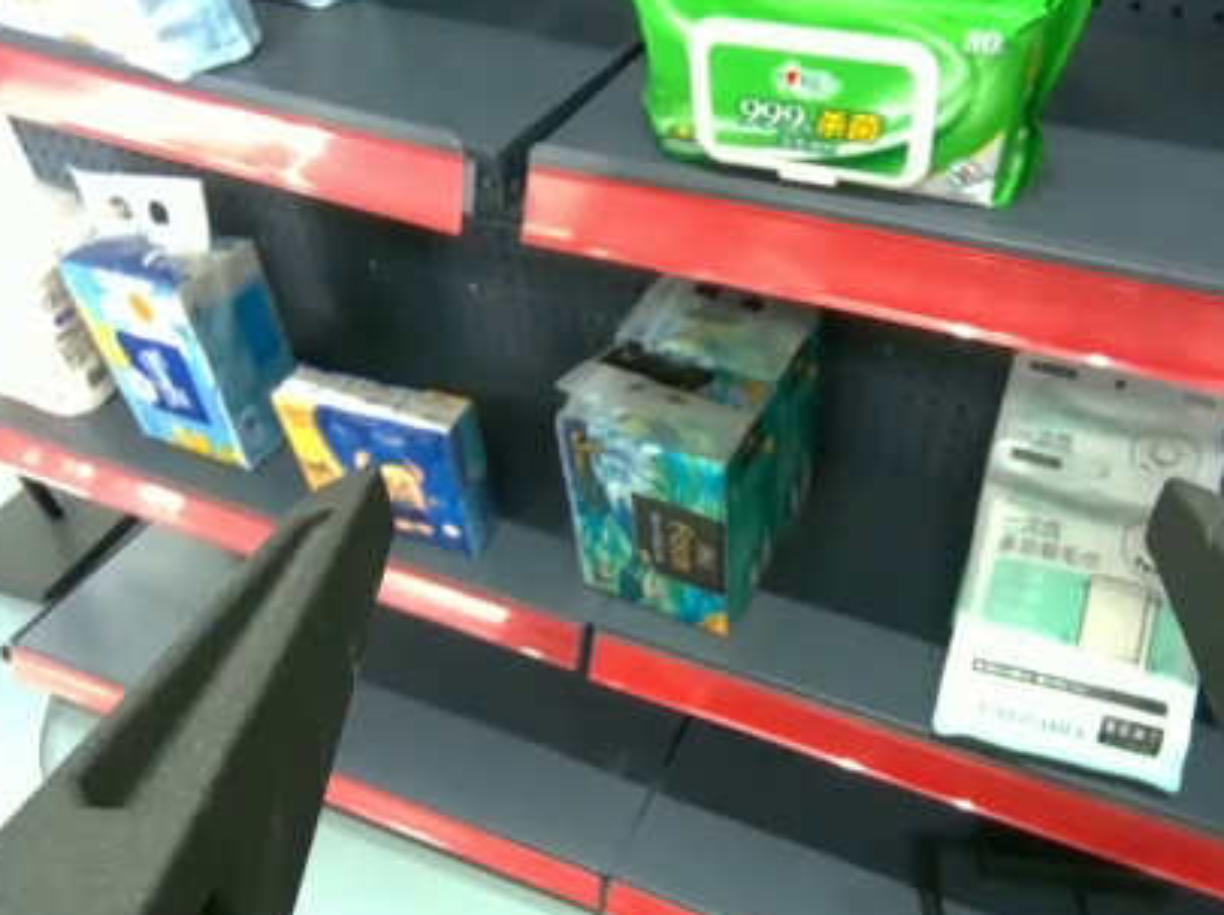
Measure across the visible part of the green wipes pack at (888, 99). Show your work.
Actual size ≈ 18.4 cm
Edges: (645, 99), (1047, 99)
Size in the image = 1047 - 645 = 402 px
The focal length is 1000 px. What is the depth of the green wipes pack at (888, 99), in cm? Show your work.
Distance = focal length × actual size / size in the image = 1000 × 18.4 / 402 = 45.8 cm
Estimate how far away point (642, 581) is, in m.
0.753
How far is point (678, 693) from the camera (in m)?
0.746
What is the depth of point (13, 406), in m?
0.912
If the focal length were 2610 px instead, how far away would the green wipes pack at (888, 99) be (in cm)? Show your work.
Distance = focal length × actual size / size in the image = 2610 × 18.4 / 402 = 119.5 cm
